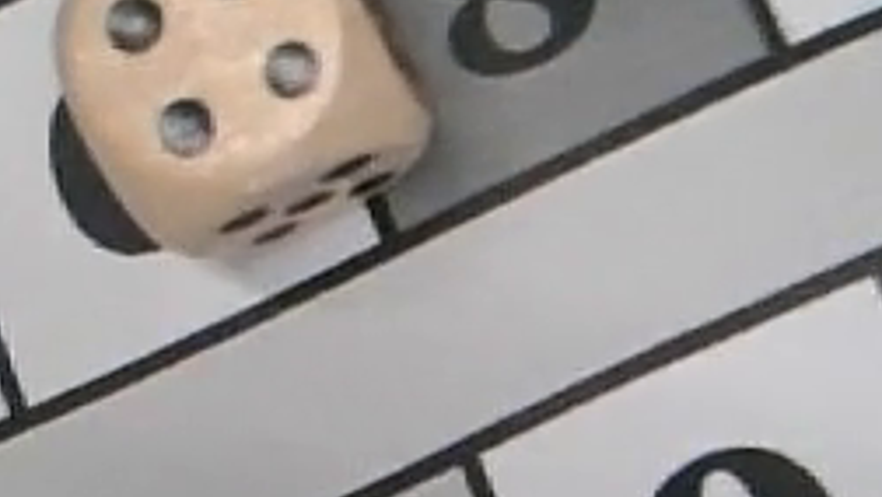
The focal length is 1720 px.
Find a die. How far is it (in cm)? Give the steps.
Pixel: (236, 71)
Edge pixels: (85, 144), (366, 1)
Apparent span = √((366 − 85)² + (144 − 1)²) = 315 px
True span ≈ 3.0 cm
Distance = focal length × true span ÷ apparent span = 1720 × 3.0 ÷ 315 = 16.4 cm
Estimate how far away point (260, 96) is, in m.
0.161
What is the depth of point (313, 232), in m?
0.188
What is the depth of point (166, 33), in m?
0.163
